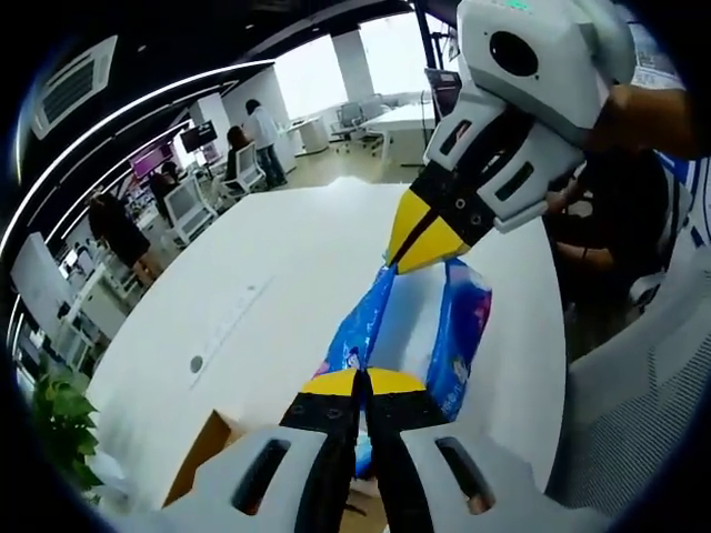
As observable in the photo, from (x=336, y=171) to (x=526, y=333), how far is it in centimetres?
330.4

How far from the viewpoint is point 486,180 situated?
10.3 centimetres

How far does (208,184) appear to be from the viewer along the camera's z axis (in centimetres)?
294.4

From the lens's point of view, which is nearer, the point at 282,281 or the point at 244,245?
the point at 282,281

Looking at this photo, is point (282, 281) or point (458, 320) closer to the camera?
point (458, 320)

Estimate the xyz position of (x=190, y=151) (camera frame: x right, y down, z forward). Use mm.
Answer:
(-2574, -1678, 2471)

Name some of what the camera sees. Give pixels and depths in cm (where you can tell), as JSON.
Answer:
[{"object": "grey mesh chair", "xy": [651, 411]}, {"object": "white table", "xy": [267, 277], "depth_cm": 50.0}]

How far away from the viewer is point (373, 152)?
3.496 m

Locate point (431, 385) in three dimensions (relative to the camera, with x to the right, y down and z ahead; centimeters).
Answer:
(3.5, 6.3, 10.6)

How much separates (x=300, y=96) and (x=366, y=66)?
1659mm

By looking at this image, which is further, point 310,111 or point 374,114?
point 310,111

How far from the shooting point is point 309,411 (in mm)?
66

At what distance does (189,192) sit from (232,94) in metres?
4.983

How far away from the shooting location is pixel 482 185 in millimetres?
104

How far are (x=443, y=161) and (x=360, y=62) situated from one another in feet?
16.976

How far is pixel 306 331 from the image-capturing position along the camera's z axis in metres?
0.370

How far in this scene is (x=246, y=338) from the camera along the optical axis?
1.251 ft

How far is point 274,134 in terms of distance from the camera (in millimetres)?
3051
